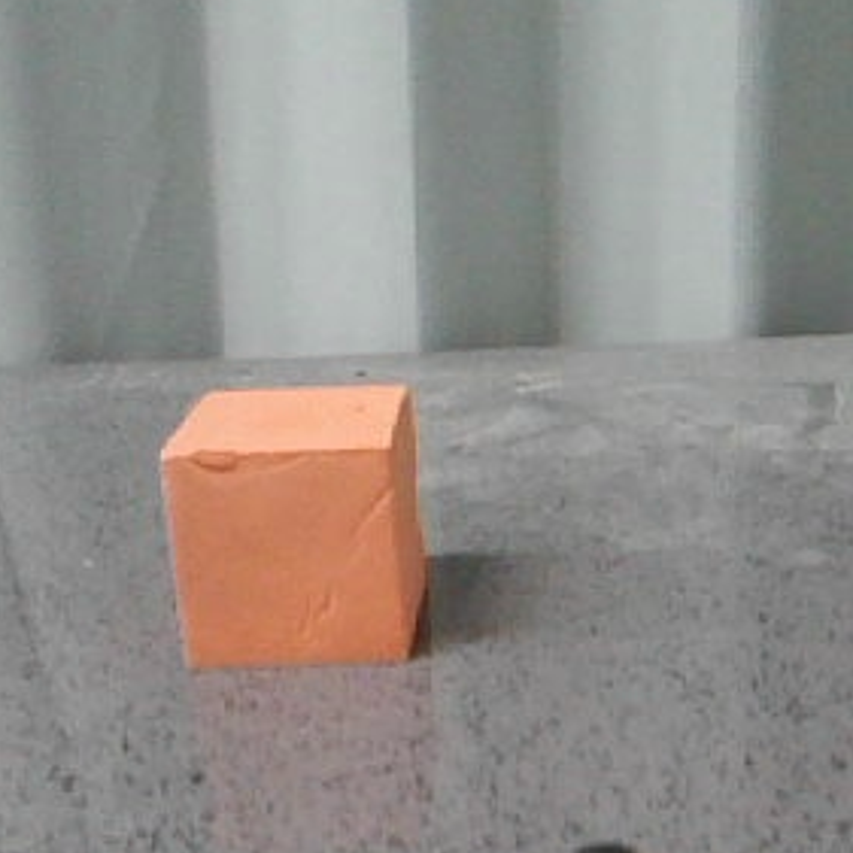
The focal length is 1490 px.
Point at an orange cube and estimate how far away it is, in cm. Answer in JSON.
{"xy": [292, 481], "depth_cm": 38.5}
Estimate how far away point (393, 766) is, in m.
0.350
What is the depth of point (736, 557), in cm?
46.5
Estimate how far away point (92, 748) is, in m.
0.364
